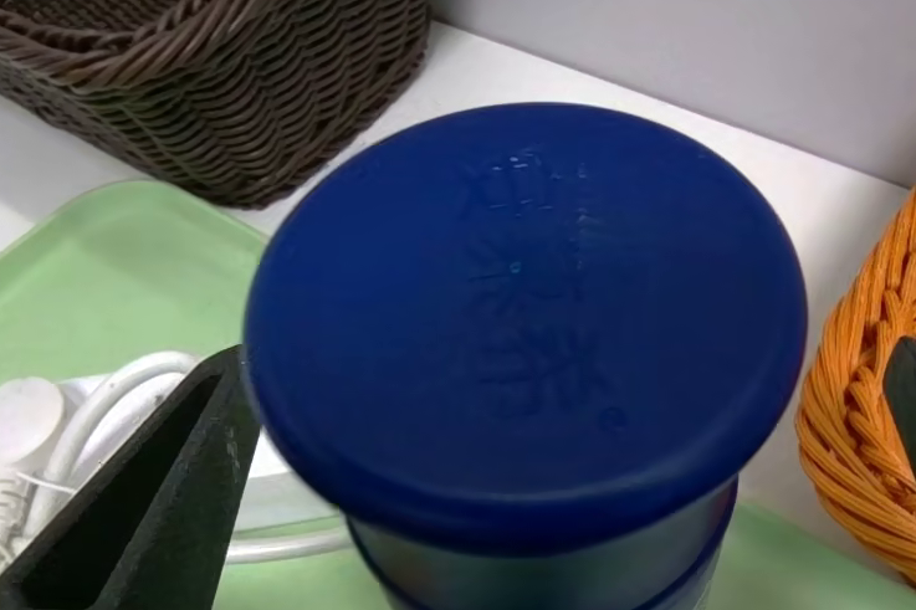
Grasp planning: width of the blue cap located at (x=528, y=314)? 46 mm
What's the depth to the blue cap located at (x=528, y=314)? 67 mm
